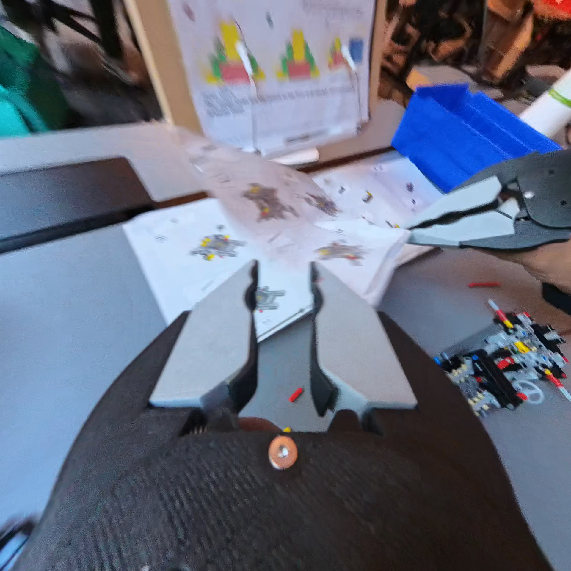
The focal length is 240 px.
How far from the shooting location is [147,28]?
186 millimetres

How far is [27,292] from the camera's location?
21.9 cm

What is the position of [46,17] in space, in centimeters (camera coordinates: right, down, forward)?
(-138.3, -155.4, 138.8)

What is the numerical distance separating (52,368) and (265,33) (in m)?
0.367

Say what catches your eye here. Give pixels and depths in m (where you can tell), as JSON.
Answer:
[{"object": "red axle", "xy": [483, 284], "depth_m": 0.367}, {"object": "blue bin", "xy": [463, 133], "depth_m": 0.408}, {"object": "printed sheet", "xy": [278, 77], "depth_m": 0.266}, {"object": "partly built lego model", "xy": [506, 364]}, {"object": "held page", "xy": [262, 191], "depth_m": 0.332}, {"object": "instruction booklet", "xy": [185, 271], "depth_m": 0.259}]

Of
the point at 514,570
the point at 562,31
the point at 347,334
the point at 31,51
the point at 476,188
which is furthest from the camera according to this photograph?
the point at 562,31

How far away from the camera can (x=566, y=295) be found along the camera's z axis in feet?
0.844

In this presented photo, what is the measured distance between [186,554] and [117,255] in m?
0.281

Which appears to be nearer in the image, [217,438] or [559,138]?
[217,438]

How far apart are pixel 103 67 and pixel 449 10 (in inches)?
134.46

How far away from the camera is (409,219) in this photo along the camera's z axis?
0.399m

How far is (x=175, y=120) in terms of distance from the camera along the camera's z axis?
0.221 meters

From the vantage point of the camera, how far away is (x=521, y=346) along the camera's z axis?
29.4 cm

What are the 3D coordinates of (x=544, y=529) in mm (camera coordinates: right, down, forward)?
(242, 228, 223)

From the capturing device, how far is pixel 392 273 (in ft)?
1.110

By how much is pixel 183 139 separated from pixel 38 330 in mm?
215

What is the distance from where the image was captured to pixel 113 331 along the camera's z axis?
0.220m

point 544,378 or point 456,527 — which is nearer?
point 456,527
